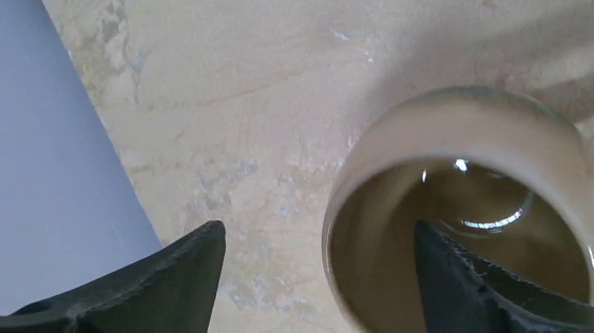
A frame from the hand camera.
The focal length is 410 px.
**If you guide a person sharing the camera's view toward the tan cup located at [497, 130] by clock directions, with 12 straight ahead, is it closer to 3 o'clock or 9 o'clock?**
3 o'clock

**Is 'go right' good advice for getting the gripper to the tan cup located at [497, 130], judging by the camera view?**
Yes

